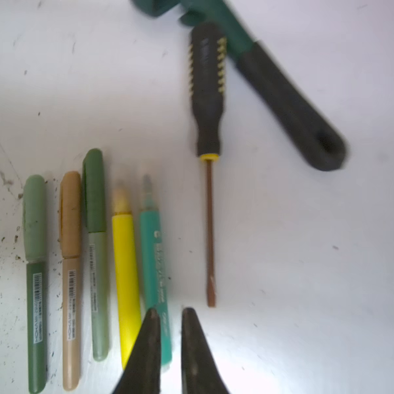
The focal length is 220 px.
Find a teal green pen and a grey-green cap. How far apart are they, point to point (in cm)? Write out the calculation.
Teal green pen: pixel (152, 258), depth ≈ 14.9 cm
Grey-green cap: pixel (34, 218), depth ≈ 15.8 cm
Offset across the image ≈ 8.9 cm
Depth offset = 15.8 - 14.9 = 0.9 cm
Distance = √(offset across the image² + depth offset²) = √(8.9² + 0.9²) = 8.9 cm
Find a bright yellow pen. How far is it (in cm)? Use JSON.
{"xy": [124, 272], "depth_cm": 14.8}
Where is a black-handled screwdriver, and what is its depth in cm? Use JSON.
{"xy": [207, 102], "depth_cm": 15.1}
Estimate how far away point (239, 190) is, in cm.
16.4
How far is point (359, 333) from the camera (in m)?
0.146
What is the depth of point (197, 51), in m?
0.155
